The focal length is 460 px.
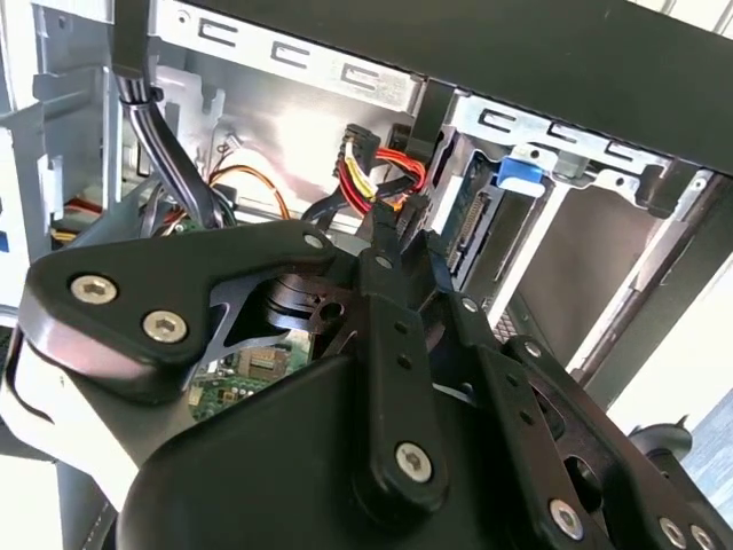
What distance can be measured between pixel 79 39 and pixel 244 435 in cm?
16.8

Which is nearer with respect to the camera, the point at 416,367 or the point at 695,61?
the point at 416,367

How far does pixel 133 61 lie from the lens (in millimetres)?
138

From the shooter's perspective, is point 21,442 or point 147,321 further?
point 21,442

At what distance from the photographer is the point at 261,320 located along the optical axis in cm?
11.2

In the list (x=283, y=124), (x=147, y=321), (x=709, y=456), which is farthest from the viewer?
(x=709, y=456)

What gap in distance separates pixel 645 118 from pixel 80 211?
0.301m

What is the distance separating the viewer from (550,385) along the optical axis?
106 millimetres

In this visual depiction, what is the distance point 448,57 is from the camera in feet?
0.443

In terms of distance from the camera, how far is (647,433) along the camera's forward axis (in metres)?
0.468

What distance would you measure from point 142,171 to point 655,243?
0.306 meters

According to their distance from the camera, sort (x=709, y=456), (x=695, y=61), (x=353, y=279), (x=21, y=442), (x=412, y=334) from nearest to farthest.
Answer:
(x=412, y=334) → (x=353, y=279) → (x=695, y=61) → (x=21, y=442) → (x=709, y=456)

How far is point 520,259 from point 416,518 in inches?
5.83

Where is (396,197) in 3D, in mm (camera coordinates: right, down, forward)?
(17, -38, 233)

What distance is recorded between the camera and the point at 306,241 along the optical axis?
0.110 metres

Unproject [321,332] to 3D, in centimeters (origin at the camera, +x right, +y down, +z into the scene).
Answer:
(-1.1, 1.5, 11.5)

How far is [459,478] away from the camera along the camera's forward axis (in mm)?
74

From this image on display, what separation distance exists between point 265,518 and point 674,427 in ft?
1.788

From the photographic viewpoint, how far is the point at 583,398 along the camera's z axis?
107 mm

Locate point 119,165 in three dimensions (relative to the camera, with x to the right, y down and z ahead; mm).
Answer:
(-120, -52, 220)

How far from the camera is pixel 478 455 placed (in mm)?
80
